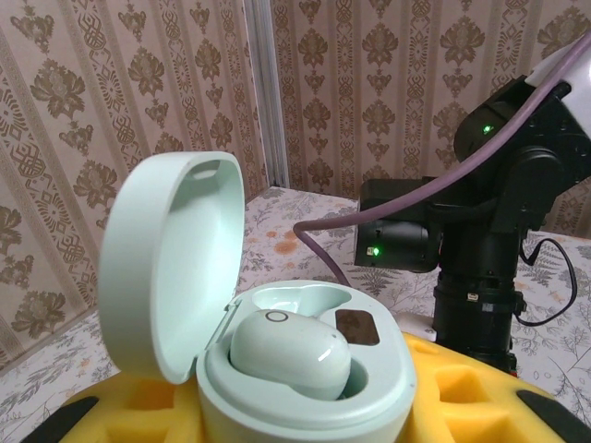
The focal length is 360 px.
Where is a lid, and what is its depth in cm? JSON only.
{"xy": [171, 254], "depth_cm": 7.5}
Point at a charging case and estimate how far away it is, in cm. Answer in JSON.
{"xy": [154, 269], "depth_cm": 5.3}
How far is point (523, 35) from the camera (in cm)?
54.4
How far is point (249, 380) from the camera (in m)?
0.061
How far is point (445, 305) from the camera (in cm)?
28.0
